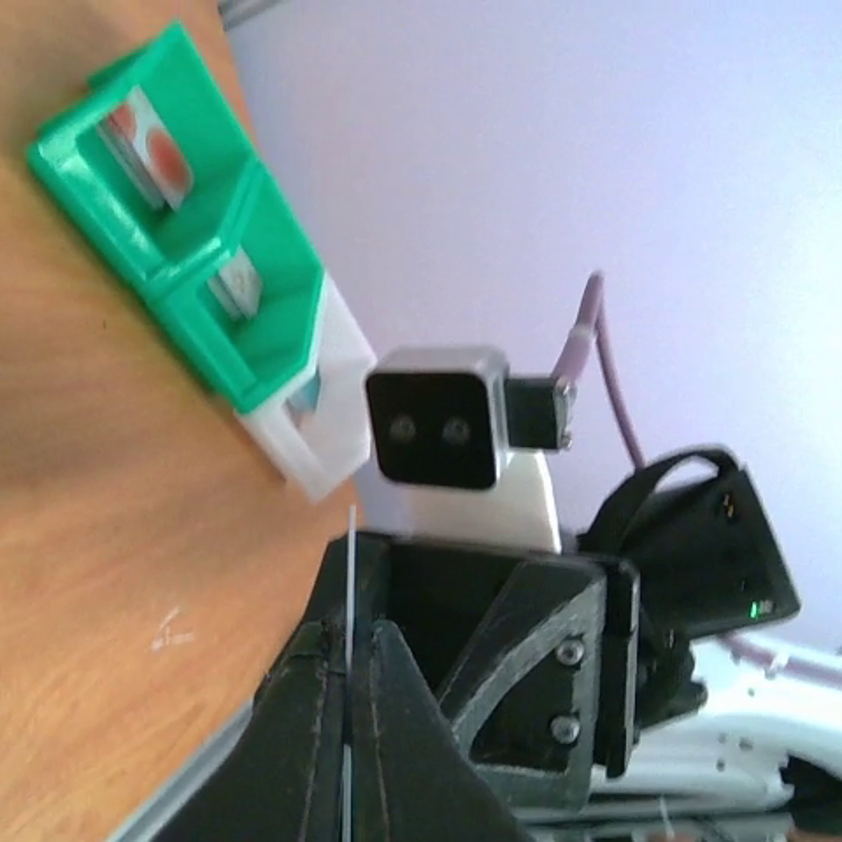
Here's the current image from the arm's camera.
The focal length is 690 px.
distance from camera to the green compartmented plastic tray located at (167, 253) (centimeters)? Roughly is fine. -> 49
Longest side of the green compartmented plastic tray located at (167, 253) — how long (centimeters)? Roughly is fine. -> 27
